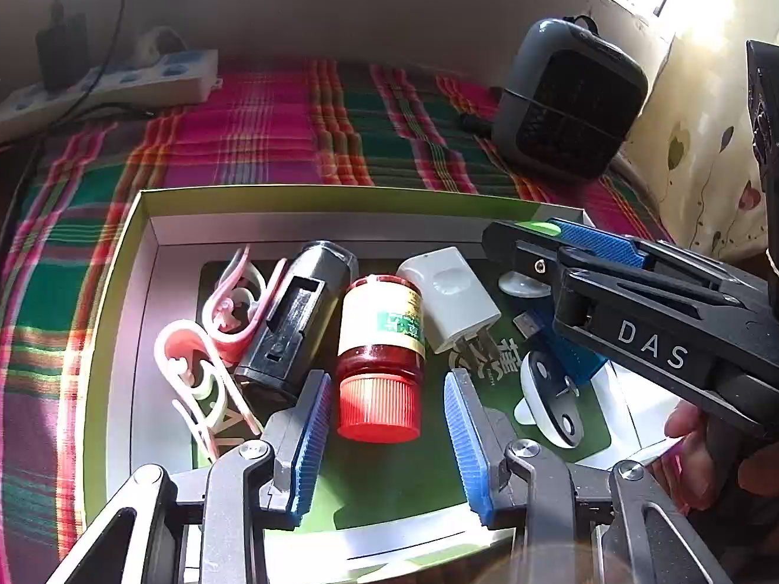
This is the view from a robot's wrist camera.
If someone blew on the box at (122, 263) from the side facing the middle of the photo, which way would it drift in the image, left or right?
left

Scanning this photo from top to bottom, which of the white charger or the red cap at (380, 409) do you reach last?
the red cap

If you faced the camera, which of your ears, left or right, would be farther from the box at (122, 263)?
left

